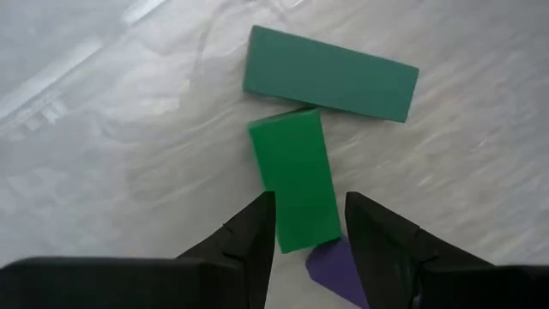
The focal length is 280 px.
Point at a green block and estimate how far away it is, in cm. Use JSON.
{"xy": [304, 69], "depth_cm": 11.6}
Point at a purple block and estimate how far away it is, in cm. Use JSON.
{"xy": [330, 262], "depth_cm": 13.6}
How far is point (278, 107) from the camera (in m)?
0.132
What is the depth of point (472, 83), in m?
0.148
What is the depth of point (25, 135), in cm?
11.5
